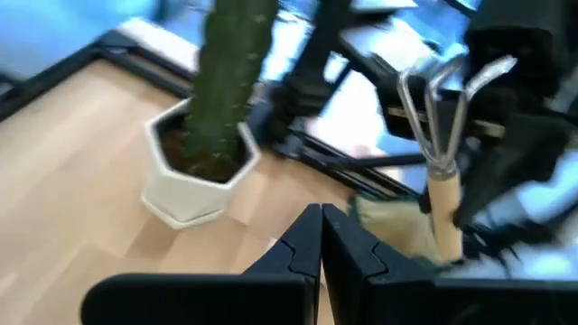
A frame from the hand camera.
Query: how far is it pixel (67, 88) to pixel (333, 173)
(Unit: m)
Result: 0.509
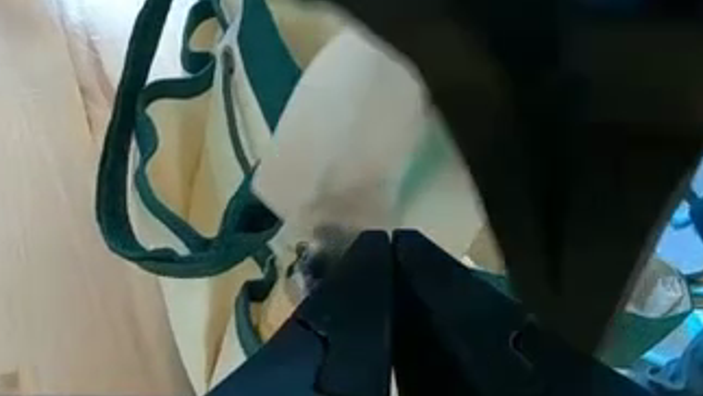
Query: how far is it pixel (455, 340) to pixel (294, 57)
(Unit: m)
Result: 0.135
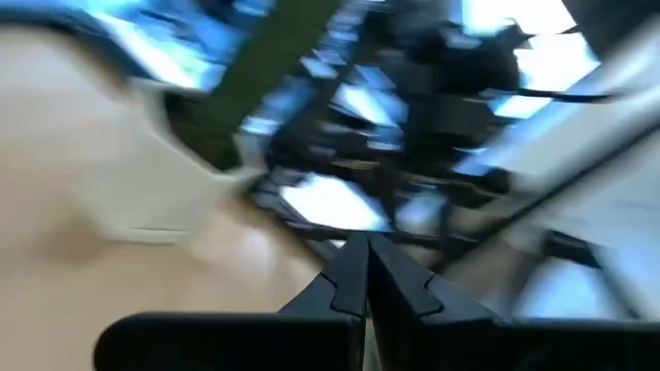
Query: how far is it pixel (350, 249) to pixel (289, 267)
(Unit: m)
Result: 0.474
